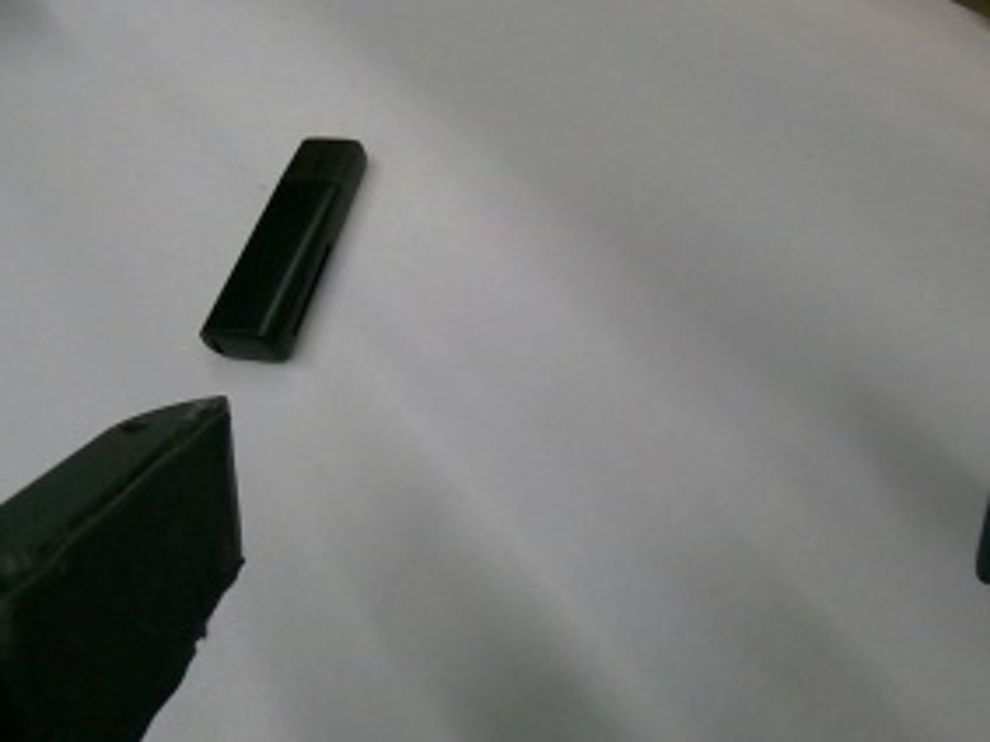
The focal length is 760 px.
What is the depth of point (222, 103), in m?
0.209
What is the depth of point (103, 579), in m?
0.064
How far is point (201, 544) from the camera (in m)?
0.079
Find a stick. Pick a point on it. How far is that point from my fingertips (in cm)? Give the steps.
Where the fingertips would meet: pixel (590, 422), depth: about 11.2 cm
Stick: pixel (281, 250), depth: about 16.5 cm
Ahead = object depth - fingertip depth = 16.5 - 11.2 = 5.3 cm
Right of the fingertips: about -6.3 cm
Down from the fingertips: about -3.3 cm
Straight-line distance = sqrt(ahead^2 + right^2 + down^2) = sqrt(5.3^2 + (-6.3)^2 + (-3.3)^2) = 8.9 cm
